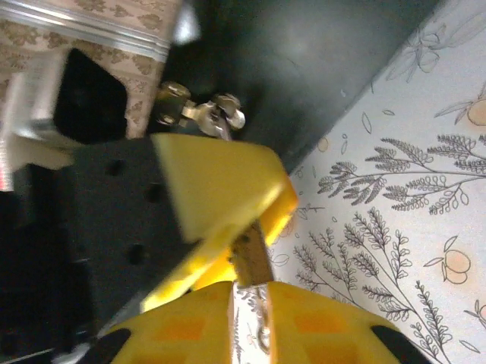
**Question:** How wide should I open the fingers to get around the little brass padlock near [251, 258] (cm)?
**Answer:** 1.3 centimeters

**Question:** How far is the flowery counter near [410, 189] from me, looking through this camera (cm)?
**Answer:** 13.9 centimeters

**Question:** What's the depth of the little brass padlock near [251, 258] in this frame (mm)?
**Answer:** 96 millimeters

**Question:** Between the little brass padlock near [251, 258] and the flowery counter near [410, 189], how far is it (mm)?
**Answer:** 90 millimeters

